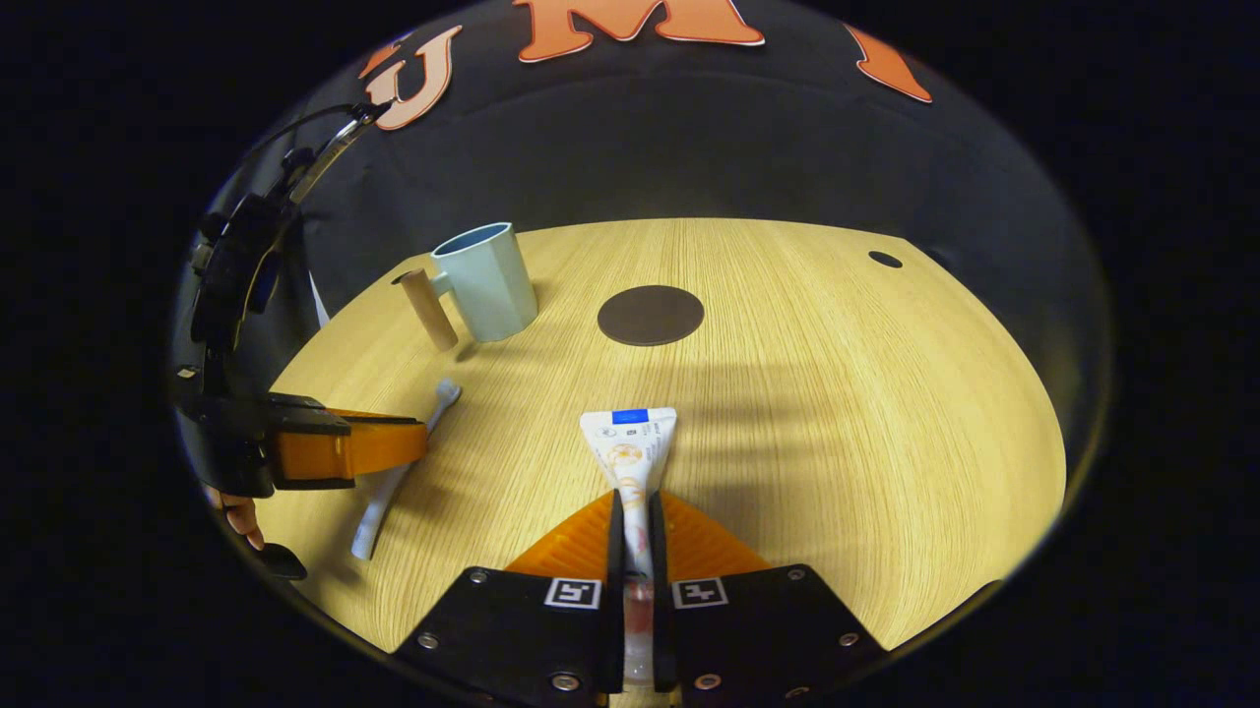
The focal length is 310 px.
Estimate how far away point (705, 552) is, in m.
0.088
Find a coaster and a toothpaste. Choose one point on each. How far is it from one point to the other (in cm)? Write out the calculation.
Coaster: at (651, 315), depth ≈ 25.4 cm
Toothpaste: at (631, 448), depth ≈ 14.2 cm
Gap across the image ≈ 9.1 cm
Depth gap = 25.4 - 14.2 = 11.2 cm
Distance = sqrt(gap across the image^2 + depth gap^2) = sqrt(9.1^2 + 11.2^2) = 14.4 cm
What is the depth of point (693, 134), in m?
0.306
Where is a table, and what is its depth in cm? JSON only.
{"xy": [836, 393], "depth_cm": 17.5}
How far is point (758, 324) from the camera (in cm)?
23.3
